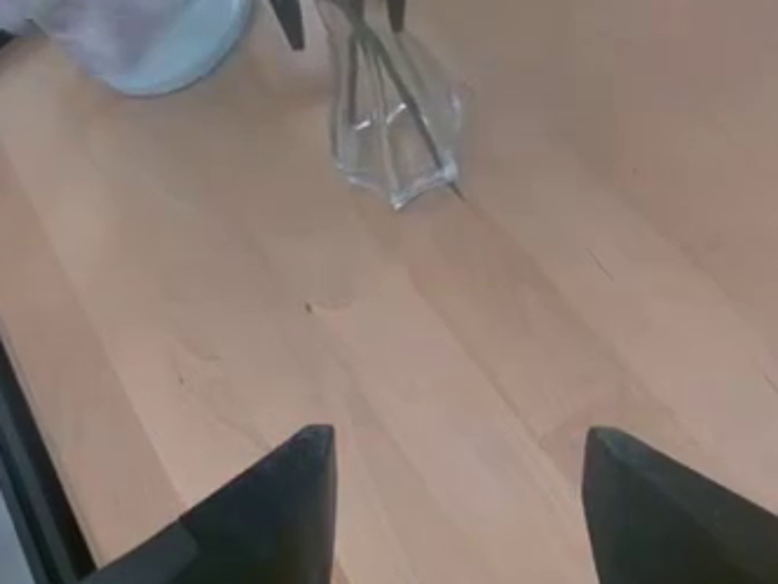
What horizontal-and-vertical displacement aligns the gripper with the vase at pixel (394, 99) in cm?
left: 0.6, up: 3.7

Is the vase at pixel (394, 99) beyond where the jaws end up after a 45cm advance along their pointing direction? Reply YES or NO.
NO.

